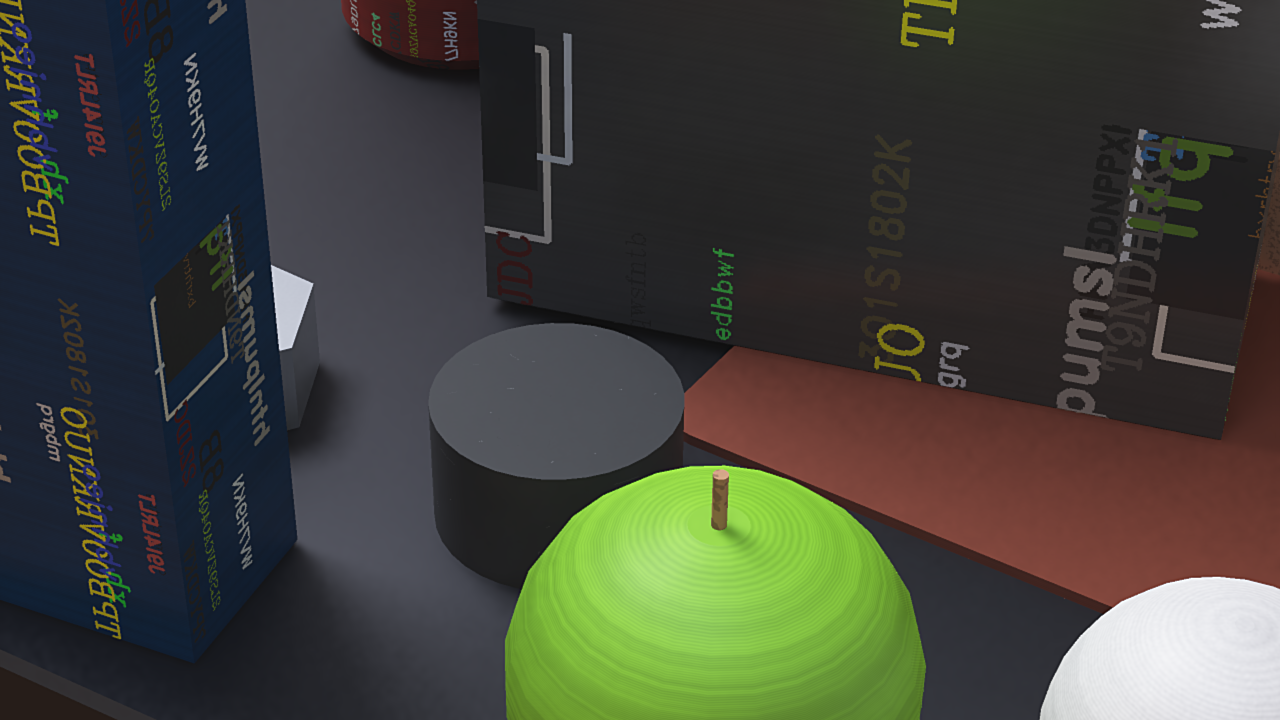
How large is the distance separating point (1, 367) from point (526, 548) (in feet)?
0.33

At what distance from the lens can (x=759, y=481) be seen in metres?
0.40

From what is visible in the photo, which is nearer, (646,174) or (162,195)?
(162,195)

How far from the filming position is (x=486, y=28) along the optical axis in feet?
1.64

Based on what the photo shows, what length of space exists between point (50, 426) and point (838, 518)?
5.43 inches

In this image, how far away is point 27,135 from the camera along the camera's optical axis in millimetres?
393

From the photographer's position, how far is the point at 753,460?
1.629ft

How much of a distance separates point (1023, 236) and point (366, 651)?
15.1cm

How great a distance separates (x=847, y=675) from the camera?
1.243 ft

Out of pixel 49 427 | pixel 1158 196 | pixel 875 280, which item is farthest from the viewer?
pixel 875 280

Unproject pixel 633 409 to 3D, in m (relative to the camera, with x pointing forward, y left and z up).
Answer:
(0.469, 0.001, -0.009)

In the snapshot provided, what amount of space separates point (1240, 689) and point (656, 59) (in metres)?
0.18

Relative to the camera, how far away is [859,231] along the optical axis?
19.68 inches

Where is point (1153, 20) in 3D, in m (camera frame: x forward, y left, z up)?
(0.454, -0.093, 0.062)

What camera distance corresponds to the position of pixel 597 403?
470mm

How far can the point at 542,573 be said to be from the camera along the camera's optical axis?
15.58 inches

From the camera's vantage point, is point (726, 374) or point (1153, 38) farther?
point (726, 374)
